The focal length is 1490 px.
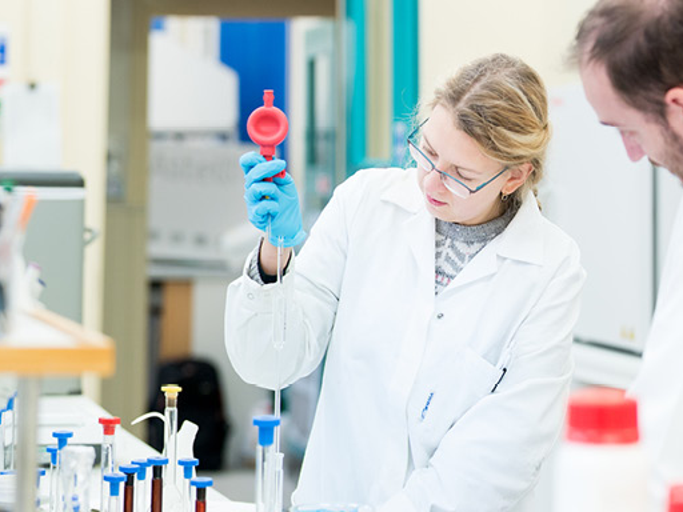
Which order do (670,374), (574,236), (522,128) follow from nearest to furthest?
(670,374)
(522,128)
(574,236)

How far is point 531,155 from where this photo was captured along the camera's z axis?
2.13m

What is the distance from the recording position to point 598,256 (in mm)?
4272

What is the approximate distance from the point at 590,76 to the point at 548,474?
4.94 feet

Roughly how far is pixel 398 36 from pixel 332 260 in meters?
3.00

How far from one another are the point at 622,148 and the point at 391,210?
1817mm

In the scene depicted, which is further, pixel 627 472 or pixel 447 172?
pixel 447 172

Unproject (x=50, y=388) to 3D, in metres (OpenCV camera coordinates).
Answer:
(-0.66, 0.30, 3.42)

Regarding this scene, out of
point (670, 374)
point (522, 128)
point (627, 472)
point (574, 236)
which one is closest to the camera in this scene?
point (627, 472)

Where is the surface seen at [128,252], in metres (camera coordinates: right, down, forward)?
(-0.82, -0.01, 5.81)

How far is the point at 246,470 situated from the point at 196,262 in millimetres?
994

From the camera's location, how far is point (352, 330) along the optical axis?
2.29 m

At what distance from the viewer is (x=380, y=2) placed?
5.32m

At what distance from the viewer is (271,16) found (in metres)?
5.78

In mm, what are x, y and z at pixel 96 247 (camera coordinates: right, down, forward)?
(-824, -29, 5060)

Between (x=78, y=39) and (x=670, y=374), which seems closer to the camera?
(x=670, y=374)

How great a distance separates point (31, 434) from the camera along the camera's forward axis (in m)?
1.25

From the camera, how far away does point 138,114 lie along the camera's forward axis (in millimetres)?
5892

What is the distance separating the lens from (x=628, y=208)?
4.11 m

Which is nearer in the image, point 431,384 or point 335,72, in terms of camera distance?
point 431,384

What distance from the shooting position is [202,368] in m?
6.79

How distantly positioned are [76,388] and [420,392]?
1.53 metres

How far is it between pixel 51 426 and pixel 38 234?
2.01ft
